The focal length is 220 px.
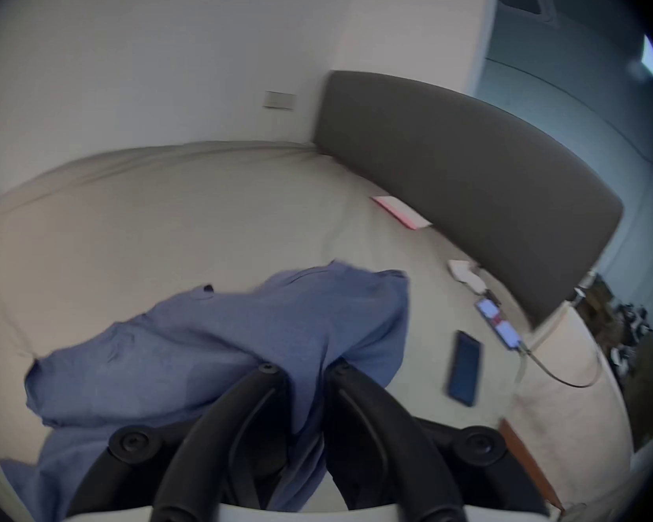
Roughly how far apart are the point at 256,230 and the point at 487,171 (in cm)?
70.8

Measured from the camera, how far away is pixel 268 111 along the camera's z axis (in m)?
1.02

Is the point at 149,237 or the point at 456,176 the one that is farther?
the point at 456,176

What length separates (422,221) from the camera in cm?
78.1

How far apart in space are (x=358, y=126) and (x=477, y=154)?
578 millimetres

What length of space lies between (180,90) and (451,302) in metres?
1.34

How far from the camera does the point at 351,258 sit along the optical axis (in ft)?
1.67

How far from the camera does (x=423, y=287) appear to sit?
50.3cm

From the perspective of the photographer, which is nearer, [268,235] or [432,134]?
[268,235]

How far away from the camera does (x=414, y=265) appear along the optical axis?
1.845 feet

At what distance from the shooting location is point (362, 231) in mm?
614

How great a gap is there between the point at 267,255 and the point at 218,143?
860mm

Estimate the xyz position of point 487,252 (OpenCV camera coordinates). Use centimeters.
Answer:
(53.1, -2.7, 61.9)

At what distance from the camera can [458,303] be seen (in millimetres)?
498

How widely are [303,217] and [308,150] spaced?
74.6 centimetres

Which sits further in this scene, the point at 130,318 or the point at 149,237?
the point at 149,237

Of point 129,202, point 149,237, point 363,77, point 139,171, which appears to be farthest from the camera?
point 363,77

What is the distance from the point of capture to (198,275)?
13.93 inches

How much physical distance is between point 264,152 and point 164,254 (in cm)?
78.2

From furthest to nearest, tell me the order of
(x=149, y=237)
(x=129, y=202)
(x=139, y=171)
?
(x=139, y=171)
(x=129, y=202)
(x=149, y=237)

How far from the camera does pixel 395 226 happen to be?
0.70m

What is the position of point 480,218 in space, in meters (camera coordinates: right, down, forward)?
(0.506, -0.136, 0.616)

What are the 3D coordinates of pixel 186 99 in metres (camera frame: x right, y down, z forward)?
(-0.645, -0.770, 0.733)
